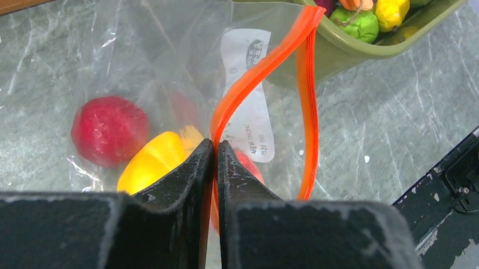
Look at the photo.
Side to side, the width of the red fruit at pixel column 110, row 129 is about 7 cm.
Between the zipper at pixel column 258, row 72 and the red fruit at pixel column 110, row 129, the distance is 20 cm.
From the lens, the yellow fruit at pixel column 152, row 159 is about 27 cm away.
